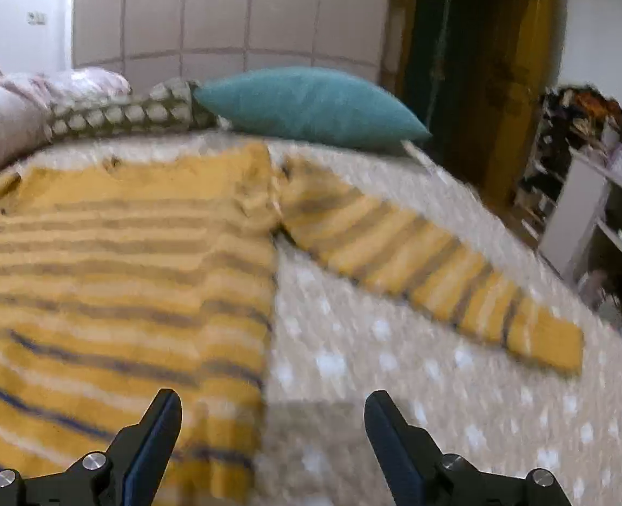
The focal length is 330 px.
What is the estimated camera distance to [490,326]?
0.740 ft

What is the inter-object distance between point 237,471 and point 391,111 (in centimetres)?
58.1

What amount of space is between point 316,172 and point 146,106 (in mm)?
445

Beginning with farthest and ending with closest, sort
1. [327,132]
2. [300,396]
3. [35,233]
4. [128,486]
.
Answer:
1. [327,132]
2. [35,233]
3. [300,396]
4. [128,486]

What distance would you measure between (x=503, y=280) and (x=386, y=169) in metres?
0.28

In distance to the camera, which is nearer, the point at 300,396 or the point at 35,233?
the point at 300,396

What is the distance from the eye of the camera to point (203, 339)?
0.17 meters

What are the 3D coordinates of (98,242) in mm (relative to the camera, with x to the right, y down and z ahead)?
(-186, -16, 250)

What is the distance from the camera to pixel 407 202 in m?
0.42

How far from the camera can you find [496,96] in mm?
2343

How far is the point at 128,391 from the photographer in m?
0.14

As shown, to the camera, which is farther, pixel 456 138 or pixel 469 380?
pixel 456 138

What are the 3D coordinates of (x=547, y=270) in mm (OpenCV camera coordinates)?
(296, 8, 337)

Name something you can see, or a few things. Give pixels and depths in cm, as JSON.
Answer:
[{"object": "beige dotted bedspread", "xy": [441, 394], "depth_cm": 17.6}, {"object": "teal pillow", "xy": [311, 107], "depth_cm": 56.0}]

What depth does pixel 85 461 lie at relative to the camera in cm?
5.3

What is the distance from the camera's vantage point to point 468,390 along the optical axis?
0.592 ft

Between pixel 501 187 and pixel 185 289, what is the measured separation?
2723 mm

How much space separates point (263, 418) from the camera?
0.493 feet
